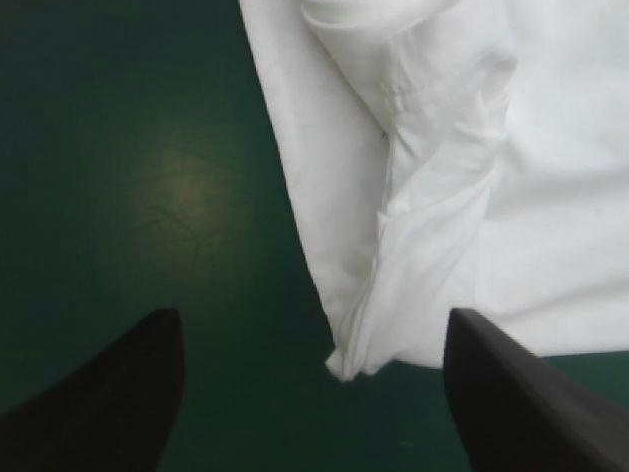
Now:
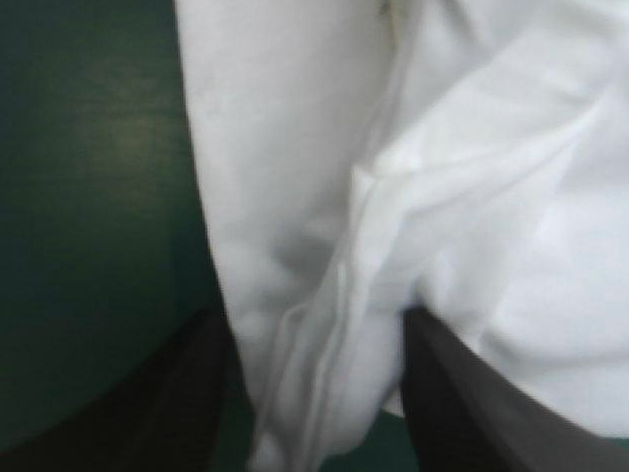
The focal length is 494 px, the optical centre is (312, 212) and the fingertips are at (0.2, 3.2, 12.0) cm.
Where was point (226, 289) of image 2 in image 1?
[319, 289]
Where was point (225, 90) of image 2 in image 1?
[308, 184]
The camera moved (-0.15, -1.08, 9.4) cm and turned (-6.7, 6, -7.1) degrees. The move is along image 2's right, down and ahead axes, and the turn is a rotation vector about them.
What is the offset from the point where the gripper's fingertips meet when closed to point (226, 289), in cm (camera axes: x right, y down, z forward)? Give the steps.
Same point in image 1: (319, 289)
Lens distortion: small
With the camera's turn undone = (319, 289) rotated by (6.7, -6, 7.1) degrees = (261, 228)
Parallax in y = 228 - 289 = -61 px
Pixels from centre = 228 - 212 = 16 px
Depth = (focal length * move down - pixels from centre * move ahead) / parallax = (494 * (-1.08) - 16 * 9.4) / (-61) = (-533.52 - 150.4) / (-61) = -683.92 / (-61) = 11.2 cm
Right of the camera = (x - centre x) * depth / focal length = (226 - 312) * 11.2 / 494 = -1.9 cm
Down from the camera = (y - centre y) * depth / focal length = (289 - 212) * 11.2 / 494 = 1.7 cm
Offset = (right, down, depth) - fingertips = (-1.9, 1.7, 11.2) - (0.2, 3.2, 12.0) = (-2.1, -1.5, -0.8) cm
Would the fingertips close on that exact spot? maybe
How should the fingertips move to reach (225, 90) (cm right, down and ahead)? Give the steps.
Same point in image 1: (308, 184)
Lens distortion: small
With the camera's turn undone = (308, 184) rotated by (6.7, -6, 7.1) degrees = (263, 122)
Parallax in x = 263 - 225 = 38 px
Pixels from centre = 263 - 312 = -49 px
Depth = (focal length * move right - pixels from centre * move ahead) / parallax = (494 * (-0.15) - (-49) * 9.4) / 38 = (-74.1 - (-460.6)) / 38 = 386.5 / 38 = 10.2 cm
Right of the camera = (x - centre x) * depth / focal length = (225 - 312) * 10.2 / 494 = -1.8 cm
Down from the camera = (y - centre y) * depth / focal length = (90 - 212) * 10.2 / 494 = -2.5 cm
Offset = (right, down, depth) - fingertips = (-1.8, -2.5, 10.2) - (0.2, 3.2, 12.0) = (-2.0, -5.7, -1.8) cm
Would the fingertips close on that exact spot? no
